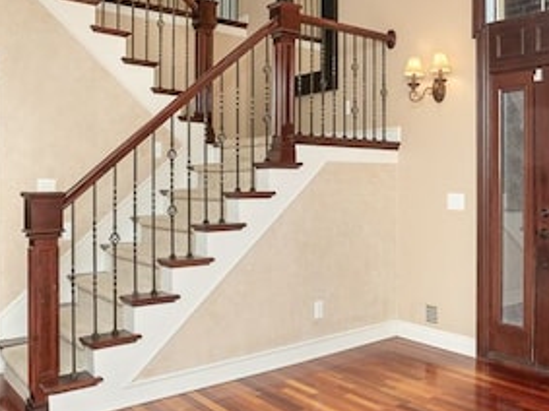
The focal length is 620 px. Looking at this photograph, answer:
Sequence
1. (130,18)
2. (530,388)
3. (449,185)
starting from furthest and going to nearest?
(130,18)
(449,185)
(530,388)

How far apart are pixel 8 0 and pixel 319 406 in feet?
12.0

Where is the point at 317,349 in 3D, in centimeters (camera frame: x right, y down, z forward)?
(35, 108, 475)

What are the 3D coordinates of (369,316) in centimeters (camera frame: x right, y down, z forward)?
(80, 91, 507)

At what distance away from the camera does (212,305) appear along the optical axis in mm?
4251

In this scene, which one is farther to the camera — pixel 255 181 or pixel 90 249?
pixel 90 249

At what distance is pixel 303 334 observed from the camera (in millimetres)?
4671

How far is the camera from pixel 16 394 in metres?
4.28

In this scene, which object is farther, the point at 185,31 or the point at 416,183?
the point at 185,31

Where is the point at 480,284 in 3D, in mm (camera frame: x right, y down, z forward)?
(1555, 594, 4511)

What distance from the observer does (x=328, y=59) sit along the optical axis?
580cm

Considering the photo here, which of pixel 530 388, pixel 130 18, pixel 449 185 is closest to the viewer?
pixel 530 388

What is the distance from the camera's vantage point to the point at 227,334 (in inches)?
170

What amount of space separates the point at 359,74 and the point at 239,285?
2314 mm

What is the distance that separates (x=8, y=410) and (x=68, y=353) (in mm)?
426

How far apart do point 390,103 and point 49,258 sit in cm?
292

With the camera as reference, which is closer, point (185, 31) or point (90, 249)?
point (90, 249)

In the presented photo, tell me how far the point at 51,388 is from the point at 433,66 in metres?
3.34

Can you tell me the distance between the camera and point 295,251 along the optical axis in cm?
457

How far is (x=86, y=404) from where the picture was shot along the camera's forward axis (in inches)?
150

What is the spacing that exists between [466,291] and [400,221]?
84 centimetres

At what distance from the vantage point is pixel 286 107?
452cm

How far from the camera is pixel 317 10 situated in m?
6.20
